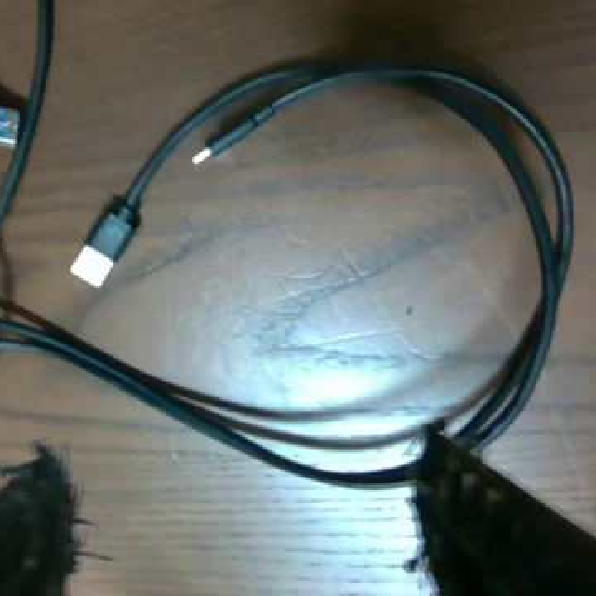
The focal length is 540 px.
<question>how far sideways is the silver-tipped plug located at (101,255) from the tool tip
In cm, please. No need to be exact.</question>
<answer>Just about 5 centimeters left.</answer>
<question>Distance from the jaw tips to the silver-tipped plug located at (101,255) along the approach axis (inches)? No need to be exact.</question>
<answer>Approximately 5 inches.</answer>
